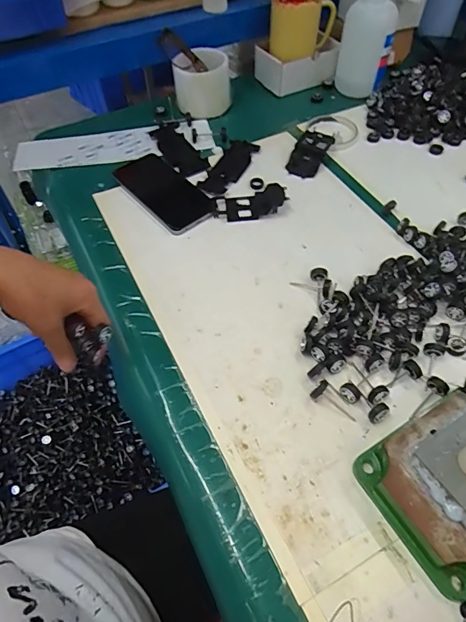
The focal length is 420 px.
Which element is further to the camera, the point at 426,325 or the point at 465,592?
the point at 426,325

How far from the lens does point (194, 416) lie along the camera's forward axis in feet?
1.28

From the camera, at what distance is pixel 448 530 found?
303mm

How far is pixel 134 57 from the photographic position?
0.68m

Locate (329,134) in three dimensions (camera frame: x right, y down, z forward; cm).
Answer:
(14.5, -26.6, 62.7)

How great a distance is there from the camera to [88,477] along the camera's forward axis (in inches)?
35.13

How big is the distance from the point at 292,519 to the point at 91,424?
2.370 feet

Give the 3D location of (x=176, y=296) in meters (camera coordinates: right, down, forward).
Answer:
(-0.065, -0.016, 0.480)

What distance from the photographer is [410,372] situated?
402mm

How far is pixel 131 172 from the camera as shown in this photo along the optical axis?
1.995ft

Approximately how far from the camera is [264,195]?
0.56m

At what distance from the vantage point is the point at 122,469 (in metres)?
0.91

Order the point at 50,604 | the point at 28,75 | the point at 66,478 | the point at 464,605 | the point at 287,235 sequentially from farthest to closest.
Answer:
the point at 66,478
the point at 28,75
the point at 287,235
the point at 464,605
the point at 50,604

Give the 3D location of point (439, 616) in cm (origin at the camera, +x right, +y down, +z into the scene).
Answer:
(14.8, 21.9, 29.8)

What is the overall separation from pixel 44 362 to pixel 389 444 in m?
0.92

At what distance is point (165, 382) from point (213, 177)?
0.32m

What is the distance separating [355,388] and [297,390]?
54 mm

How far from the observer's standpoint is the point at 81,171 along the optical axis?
2.007 feet

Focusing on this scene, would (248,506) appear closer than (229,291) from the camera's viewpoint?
Yes

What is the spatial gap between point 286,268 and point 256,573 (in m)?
0.31

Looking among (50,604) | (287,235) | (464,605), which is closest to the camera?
(50,604)

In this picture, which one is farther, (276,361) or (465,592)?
(276,361)

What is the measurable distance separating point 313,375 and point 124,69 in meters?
0.61
